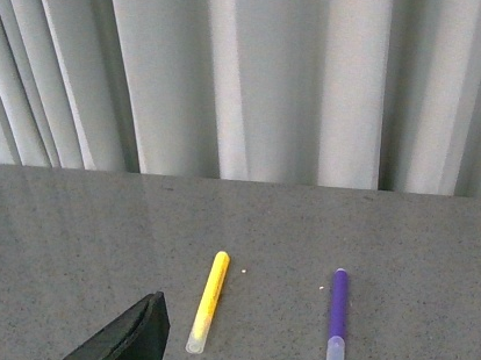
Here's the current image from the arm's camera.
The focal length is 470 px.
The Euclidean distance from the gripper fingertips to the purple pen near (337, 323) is 13.4 inches.
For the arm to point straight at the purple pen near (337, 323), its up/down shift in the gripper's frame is 9.2 inches down.
